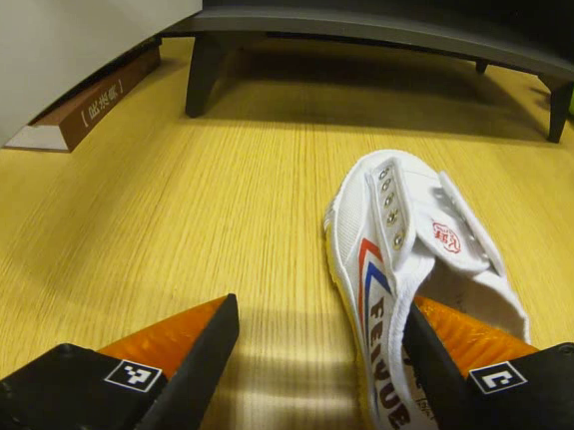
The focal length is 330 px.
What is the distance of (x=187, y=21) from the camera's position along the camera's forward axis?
0.695ft

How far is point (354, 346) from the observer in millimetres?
175

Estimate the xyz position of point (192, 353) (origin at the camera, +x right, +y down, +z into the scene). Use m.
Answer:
(-0.036, 0.060, 0.106)

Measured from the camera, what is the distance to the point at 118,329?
0.175 meters

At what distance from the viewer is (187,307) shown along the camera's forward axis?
0.624 feet

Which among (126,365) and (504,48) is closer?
(126,365)

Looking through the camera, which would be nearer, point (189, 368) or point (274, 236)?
point (189, 368)

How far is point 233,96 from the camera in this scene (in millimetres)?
352

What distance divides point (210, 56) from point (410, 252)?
26.9 cm

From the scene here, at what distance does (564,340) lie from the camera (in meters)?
0.150

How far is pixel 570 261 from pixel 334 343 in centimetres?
21.7

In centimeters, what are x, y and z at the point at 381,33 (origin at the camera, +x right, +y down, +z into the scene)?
(7.6, -16.9, 21.5)

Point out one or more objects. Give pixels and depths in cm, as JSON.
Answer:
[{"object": "brown book", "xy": [87, 108], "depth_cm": 28.2}, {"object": "shoe cabinet", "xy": [381, 17], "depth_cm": 24.0}, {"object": "wooden table", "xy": [143, 241], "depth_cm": 22.0}, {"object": "white shoe", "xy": [421, 271], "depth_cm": 13.3}]

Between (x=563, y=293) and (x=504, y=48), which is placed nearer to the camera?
(x=563, y=293)

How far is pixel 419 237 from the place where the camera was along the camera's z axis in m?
0.139

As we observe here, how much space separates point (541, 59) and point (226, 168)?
0.348m

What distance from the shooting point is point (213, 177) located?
0.265 m

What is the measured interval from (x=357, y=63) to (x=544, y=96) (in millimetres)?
373
